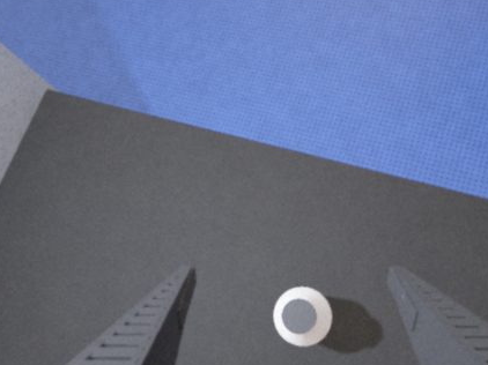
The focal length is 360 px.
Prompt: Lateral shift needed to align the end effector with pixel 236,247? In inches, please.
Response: Maybe 2.0 in left.

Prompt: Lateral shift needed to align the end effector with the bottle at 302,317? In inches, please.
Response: Maybe 0.8 in right.

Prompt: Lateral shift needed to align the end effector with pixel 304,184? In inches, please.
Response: Maybe 1.7 in right.

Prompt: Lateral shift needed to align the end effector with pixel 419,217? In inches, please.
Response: Maybe 7.4 in right.

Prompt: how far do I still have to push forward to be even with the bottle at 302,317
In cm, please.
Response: 11.5 cm forward.

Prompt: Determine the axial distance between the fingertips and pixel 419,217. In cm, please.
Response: 30.0 cm from the fingertips.

